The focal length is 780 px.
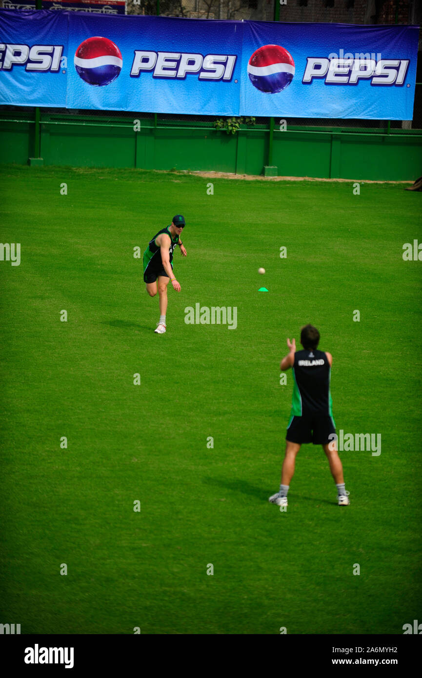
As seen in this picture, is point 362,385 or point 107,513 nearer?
point 107,513

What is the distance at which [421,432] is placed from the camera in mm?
10094

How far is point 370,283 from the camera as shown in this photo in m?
18.0

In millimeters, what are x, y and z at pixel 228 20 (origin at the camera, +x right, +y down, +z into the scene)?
(618, -11522, 28312)

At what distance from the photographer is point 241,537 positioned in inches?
289

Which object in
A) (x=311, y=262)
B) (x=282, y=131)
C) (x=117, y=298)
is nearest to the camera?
(x=117, y=298)

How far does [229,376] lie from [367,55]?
825 inches

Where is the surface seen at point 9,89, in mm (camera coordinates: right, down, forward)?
(-7069, -8751, 27375)

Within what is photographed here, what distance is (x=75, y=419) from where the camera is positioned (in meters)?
9.93

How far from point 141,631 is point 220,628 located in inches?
24.3

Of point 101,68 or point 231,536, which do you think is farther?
point 101,68

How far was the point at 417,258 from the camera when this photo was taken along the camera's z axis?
2086 centimetres

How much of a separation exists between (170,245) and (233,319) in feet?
7.02

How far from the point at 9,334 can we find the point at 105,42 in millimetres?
17876

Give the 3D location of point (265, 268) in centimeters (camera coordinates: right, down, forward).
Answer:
(130, -170, 1872)

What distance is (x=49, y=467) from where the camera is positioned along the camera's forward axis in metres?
8.66

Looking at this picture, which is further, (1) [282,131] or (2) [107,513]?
(1) [282,131]

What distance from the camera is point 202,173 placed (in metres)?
29.7

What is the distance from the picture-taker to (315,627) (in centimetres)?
622

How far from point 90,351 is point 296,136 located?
1949cm

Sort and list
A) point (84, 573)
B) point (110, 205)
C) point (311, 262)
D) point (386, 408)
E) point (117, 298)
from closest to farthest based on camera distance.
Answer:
point (84, 573), point (386, 408), point (117, 298), point (311, 262), point (110, 205)

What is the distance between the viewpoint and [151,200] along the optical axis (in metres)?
24.9

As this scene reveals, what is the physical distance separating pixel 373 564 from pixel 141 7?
40204mm
